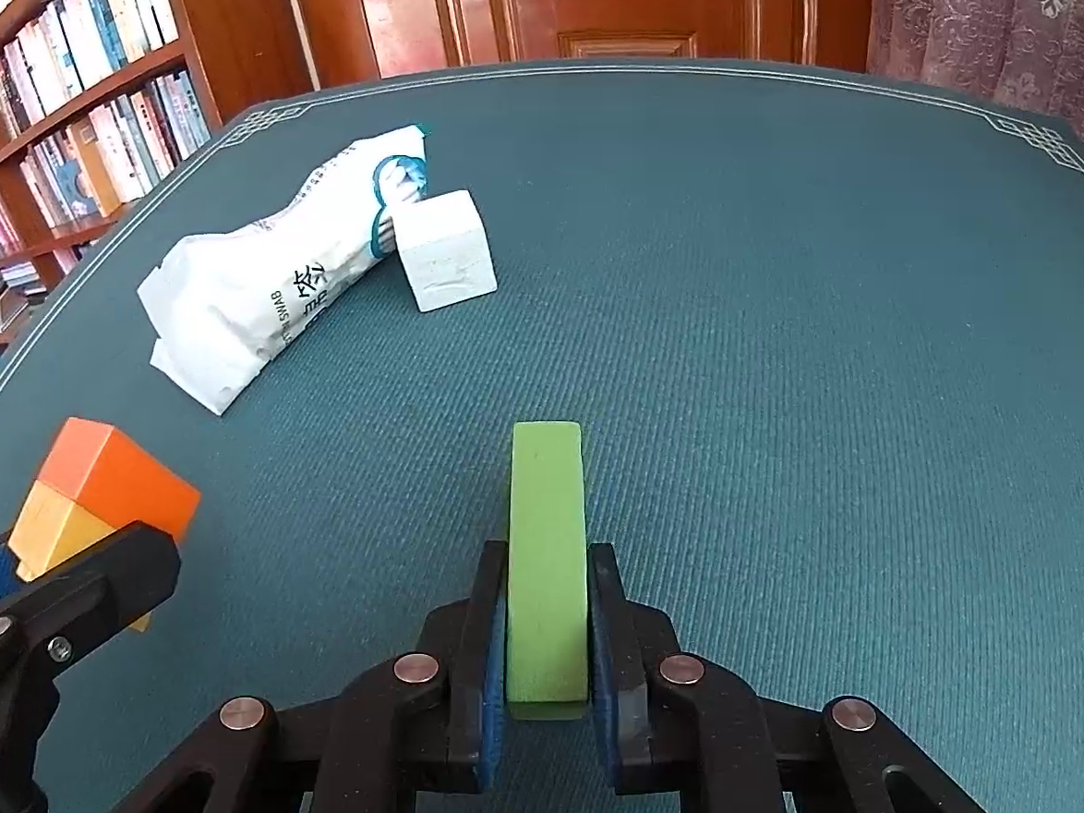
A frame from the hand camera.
Of the green domino tile and the teal mat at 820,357, the one sitting further away is the teal mat.
For the green domino tile, the width is 15 mm.
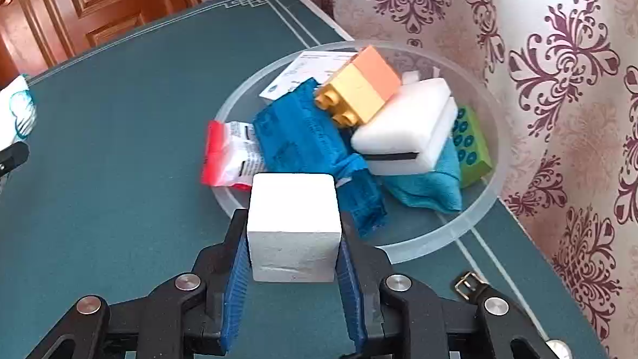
For the yellow-and-orange toy brick at 360,85, the width is 34 mm.
